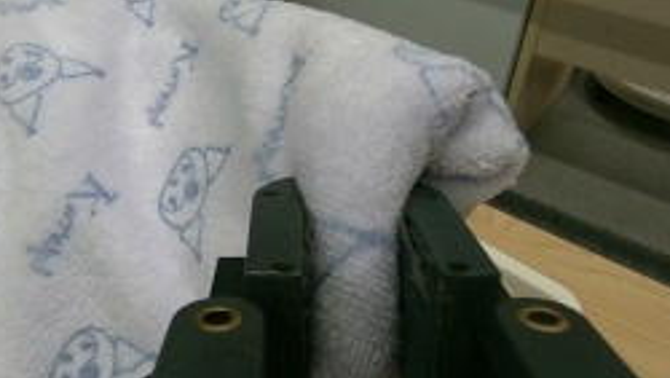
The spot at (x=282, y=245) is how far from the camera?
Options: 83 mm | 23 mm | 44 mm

83 mm

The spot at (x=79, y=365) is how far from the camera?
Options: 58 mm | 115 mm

115 mm

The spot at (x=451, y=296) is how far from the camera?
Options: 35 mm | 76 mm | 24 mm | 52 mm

76 mm

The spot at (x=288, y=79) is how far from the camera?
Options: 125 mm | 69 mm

125 mm

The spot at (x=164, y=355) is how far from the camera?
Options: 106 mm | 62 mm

62 mm

